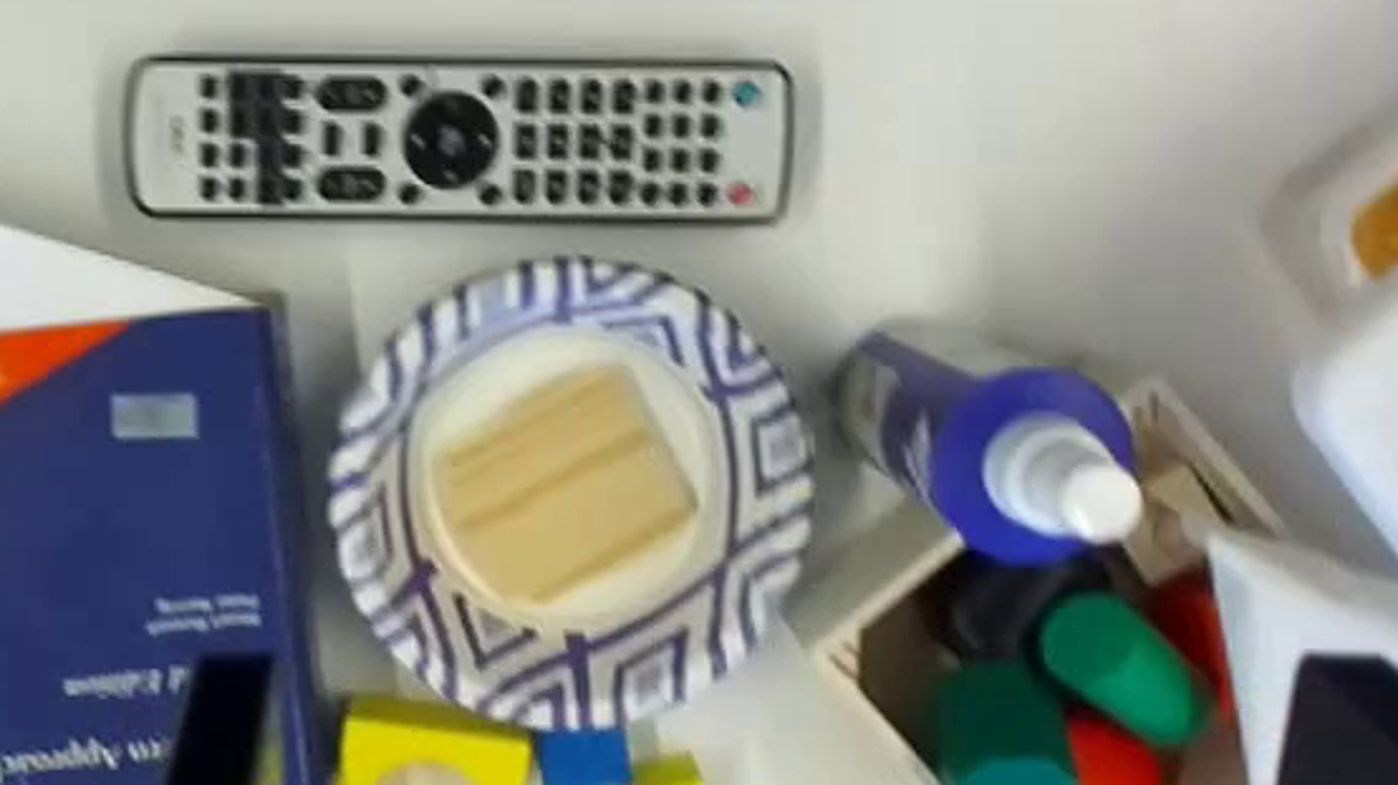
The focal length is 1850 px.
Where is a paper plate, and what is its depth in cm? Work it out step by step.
Location: (768, 483)
Endpoints: (341, 578), (798, 409)
Size in pixels = sqrt((798 - 341)^2 + (578 - 409)^2) = 487 px
Actual size ≈ 15.4 cm
Distance = focal length * actual size / size in pixels = 1850 * 15.4 / 487 = 58.5 cm
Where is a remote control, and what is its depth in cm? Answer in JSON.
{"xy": [465, 140], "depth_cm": 58.8}
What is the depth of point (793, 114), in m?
0.59
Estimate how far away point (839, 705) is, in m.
0.63
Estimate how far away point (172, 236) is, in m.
0.60
